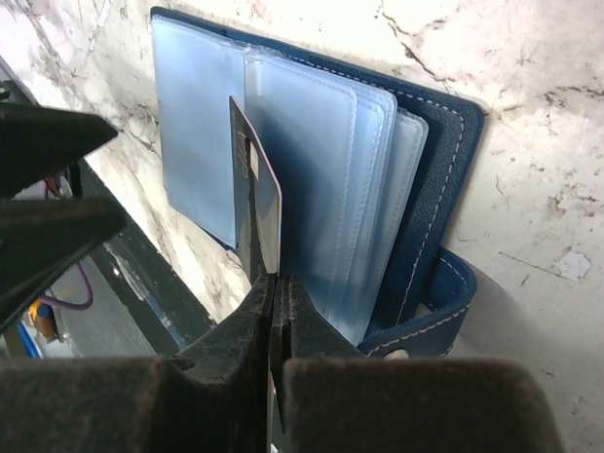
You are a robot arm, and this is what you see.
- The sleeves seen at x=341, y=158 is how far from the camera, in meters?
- 0.127 m.
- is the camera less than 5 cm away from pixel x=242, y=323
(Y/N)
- N.
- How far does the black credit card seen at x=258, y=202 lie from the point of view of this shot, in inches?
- 5.9 in.
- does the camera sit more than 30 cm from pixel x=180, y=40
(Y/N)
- N.
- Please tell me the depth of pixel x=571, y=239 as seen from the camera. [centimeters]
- 9.7 cm.
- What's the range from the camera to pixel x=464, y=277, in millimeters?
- 115 mm.
